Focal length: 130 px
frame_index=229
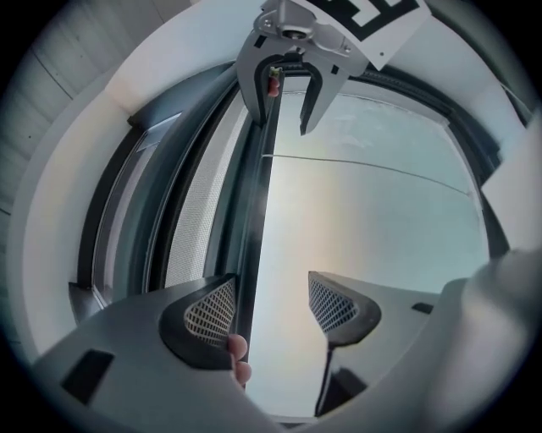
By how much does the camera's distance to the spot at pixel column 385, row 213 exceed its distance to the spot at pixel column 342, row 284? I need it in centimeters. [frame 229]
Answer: about 9.9cm
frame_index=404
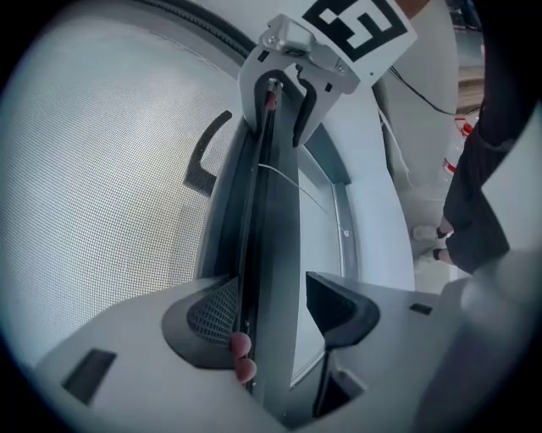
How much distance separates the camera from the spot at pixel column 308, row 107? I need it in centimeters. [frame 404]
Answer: about 12.0cm
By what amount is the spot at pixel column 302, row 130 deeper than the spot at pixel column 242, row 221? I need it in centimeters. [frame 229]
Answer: about 4.9cm
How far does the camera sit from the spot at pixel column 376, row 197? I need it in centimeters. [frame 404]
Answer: about 64.6cm
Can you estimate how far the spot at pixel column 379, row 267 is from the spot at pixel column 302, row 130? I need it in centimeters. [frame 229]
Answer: about 21.4cm
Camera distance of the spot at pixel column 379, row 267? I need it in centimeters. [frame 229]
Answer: about 13.8cm
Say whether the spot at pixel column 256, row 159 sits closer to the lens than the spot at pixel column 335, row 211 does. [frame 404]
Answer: yes
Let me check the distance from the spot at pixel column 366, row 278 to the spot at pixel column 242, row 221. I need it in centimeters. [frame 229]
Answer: about 18.1cm
